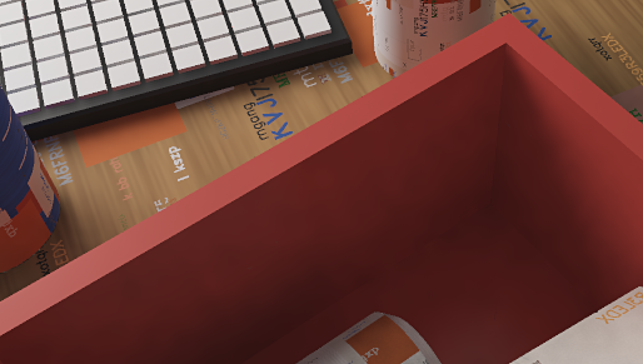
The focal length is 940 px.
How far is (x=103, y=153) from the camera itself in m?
0.537

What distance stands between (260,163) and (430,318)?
13.5 centimetres

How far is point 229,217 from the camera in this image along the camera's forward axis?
1.196ft

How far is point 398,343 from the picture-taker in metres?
0.379

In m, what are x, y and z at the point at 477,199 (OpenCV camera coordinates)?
(0.080, 0.009, 0.478)

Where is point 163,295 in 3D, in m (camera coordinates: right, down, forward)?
(-0.062, 0.045, 0.374)

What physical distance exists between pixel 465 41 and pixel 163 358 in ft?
0.611

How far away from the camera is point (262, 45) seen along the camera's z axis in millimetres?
553

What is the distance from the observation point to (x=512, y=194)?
46.3 cm

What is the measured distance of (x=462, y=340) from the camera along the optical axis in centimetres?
44.3

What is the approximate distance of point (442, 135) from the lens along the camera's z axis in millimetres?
416

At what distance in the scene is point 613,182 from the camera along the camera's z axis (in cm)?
37.8
